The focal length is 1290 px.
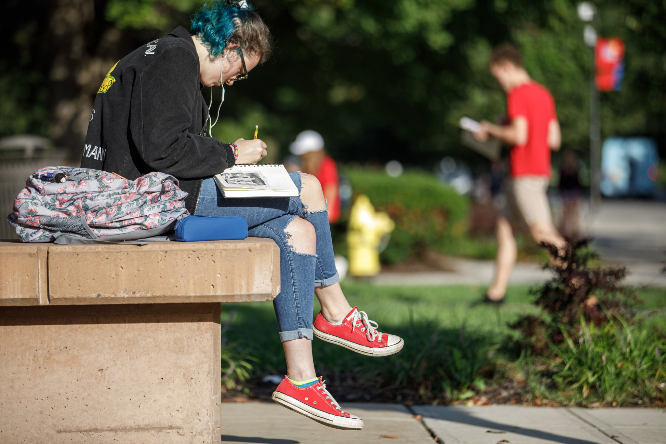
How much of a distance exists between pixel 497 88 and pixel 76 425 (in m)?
41.3

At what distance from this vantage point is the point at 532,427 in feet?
20.1

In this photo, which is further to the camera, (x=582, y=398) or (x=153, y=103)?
(x=582, y=398)

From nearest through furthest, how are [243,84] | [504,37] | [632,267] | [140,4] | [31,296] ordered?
[31,296] → [140,4] → [632,267] → [504,37] → [243,84]

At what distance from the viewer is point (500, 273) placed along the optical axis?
1130 centimetres

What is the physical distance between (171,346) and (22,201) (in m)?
0.76

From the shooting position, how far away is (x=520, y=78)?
1157cm

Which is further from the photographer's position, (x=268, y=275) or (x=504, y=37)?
(x=504, y=37)

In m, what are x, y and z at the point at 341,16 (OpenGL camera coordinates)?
(0.14, 3.29, -20.66)

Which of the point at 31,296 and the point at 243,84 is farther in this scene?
the point at 243,84

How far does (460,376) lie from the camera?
7.23 m

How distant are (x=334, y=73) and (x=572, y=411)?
19.8 metres

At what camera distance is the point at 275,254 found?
14.7ft

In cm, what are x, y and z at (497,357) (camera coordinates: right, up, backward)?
(101, -83, -792)

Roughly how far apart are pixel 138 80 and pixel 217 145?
0.42 meters

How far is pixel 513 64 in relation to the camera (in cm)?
1148

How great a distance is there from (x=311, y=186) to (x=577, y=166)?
28.7 m

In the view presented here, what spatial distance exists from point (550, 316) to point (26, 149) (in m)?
14.2

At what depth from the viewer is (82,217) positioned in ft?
14.7

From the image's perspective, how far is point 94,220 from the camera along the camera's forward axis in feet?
14.7

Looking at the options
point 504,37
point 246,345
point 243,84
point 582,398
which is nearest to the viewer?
point 582,398

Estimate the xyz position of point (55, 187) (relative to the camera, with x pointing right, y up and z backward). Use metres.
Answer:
(-0.98, 0.12, -4.57)

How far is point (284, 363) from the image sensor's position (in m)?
8.34
